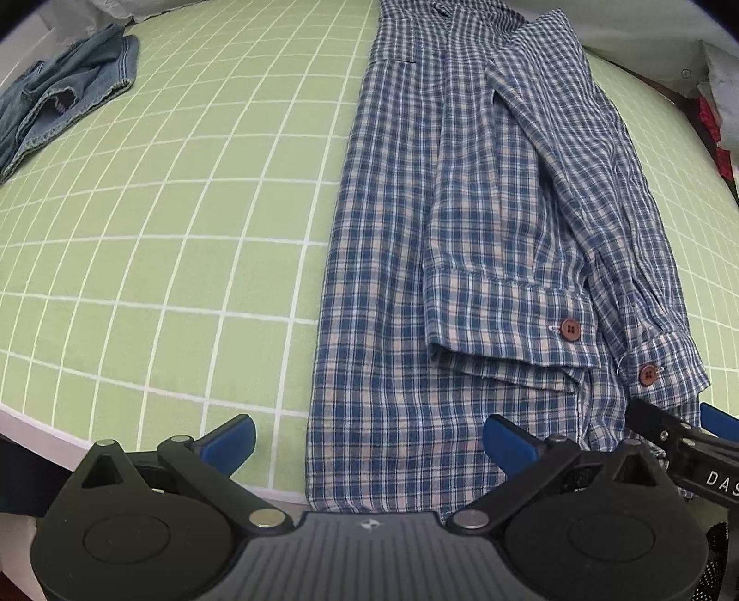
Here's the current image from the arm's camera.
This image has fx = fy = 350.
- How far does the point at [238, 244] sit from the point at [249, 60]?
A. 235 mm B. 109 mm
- A.
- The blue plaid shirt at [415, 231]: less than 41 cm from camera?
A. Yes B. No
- A.
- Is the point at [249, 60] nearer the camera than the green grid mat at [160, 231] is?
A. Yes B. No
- B.
